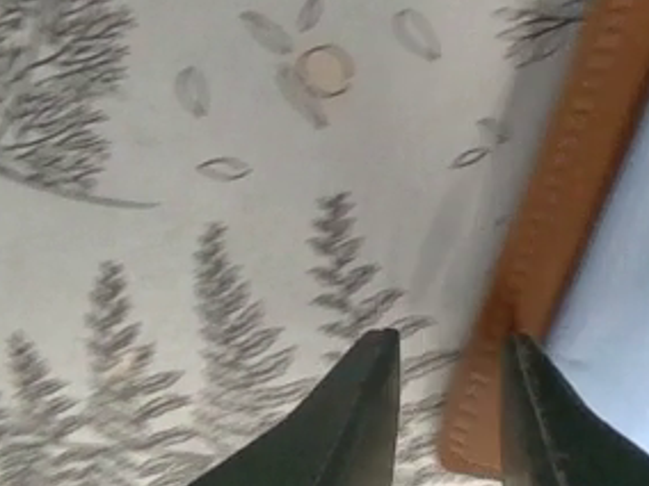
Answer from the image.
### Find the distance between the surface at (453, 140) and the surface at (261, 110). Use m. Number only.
0.028

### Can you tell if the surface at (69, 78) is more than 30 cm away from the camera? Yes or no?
No

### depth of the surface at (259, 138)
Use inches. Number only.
5.8

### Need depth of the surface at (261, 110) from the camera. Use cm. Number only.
14.5

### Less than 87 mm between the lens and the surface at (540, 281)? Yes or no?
No

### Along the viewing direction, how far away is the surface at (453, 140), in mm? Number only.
143

